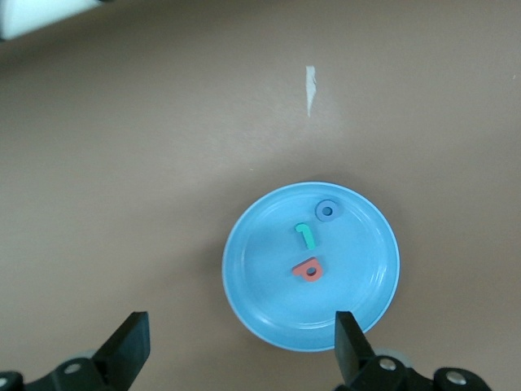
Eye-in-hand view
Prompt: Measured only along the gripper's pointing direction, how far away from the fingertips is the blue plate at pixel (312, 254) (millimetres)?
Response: 201

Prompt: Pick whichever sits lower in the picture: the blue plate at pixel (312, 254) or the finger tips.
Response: The finger tips.

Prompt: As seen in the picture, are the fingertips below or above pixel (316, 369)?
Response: Above.

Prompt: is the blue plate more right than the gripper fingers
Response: Yes.

